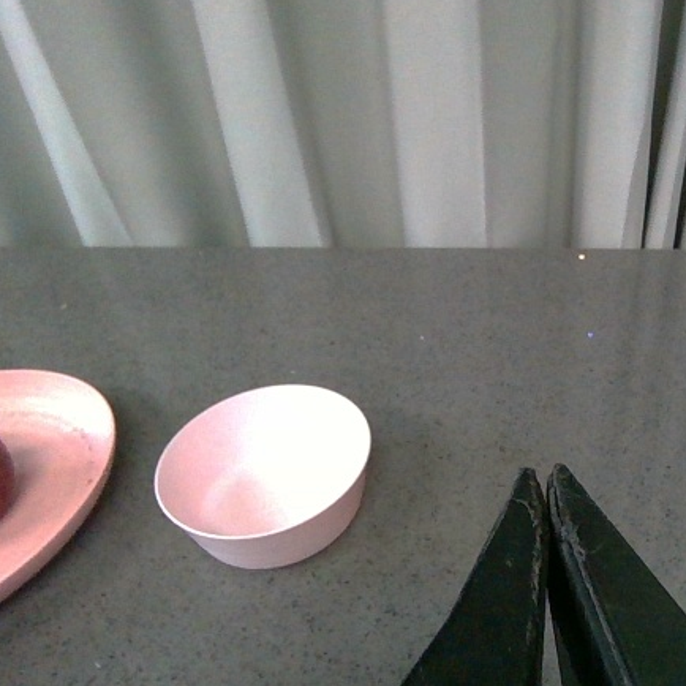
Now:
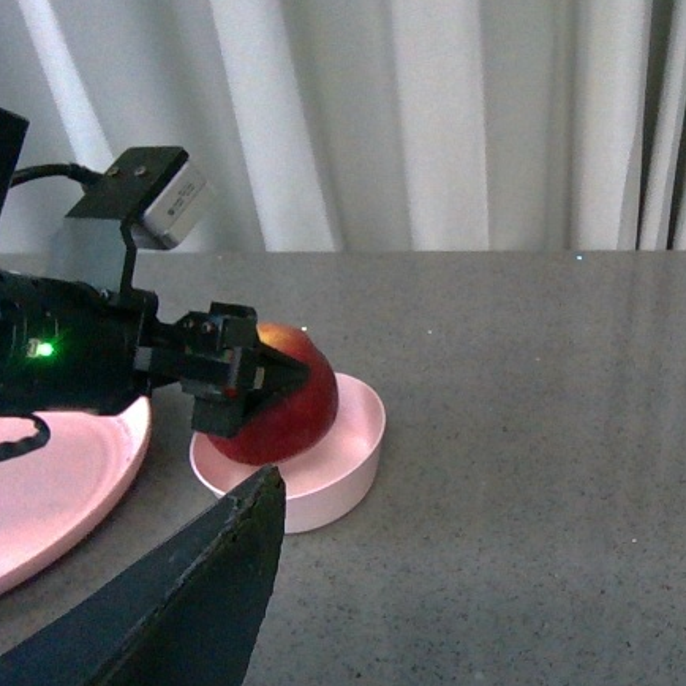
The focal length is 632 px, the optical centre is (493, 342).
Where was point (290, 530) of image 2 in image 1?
[266, 566]
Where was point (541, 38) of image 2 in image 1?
[544, 23]
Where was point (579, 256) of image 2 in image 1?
[581, 255]
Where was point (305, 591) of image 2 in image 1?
[280, 637]
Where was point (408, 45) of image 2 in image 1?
[401, 28]
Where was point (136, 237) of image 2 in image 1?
moved
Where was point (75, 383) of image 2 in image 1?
moved
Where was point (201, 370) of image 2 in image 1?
moved
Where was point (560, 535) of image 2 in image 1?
hidden
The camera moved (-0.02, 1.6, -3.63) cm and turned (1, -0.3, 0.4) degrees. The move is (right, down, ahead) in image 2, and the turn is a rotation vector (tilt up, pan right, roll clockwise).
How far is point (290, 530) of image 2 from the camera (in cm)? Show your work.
Same point in image 1: (266, 566)
Lens distortion: small
With the camera's turn undone = (266, 566) rotated by (-1, 0.3, -0.4) degrees = (270, 580)
Parallax in y = 580 − 530 = 50 px
Pixels from centre = 580 − 342 = 238 px
Depth = (focal length × move down − pixels from centre × move ahead) / parallax = (632 × 1.6 − 238 × (-3.63)) / 50 = (1011.2 − (-863.94)) / 50 = 1875.14 / 50 = 37.5 cm
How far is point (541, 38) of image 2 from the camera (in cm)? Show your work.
Same point in image 1: (544, 23)
Lens distortion: small
With the camera's turn undone = (544, 23) rotated by (-1, 0.3, -0.4) degrees = (545, 36)
Parallax in x = 545 − 541 = 4 px, too small to triangulate
Estimated depth ≈ 59.9 cm
